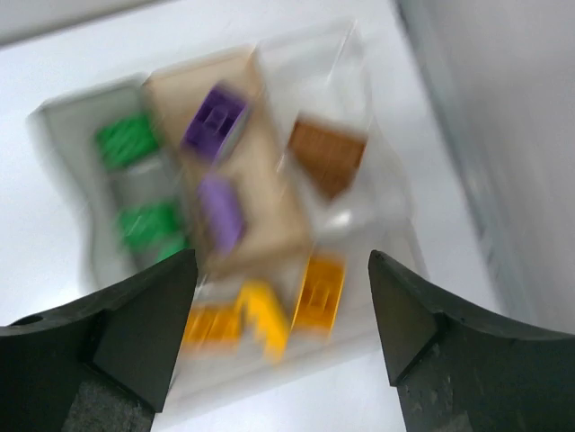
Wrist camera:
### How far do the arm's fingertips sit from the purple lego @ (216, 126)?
My estimate: 19cm.

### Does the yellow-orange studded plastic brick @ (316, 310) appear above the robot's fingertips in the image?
No.

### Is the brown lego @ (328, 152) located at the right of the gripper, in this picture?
Yes.

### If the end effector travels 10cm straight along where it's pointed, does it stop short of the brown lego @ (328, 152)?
Yes.

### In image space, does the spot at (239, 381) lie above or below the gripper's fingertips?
The spot at (239, 381) appears below the gripper's fingertips in the photo.

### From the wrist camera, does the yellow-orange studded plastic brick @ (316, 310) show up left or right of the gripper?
I'm going with right.

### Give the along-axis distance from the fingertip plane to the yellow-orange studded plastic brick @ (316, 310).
Roughly 5cm.

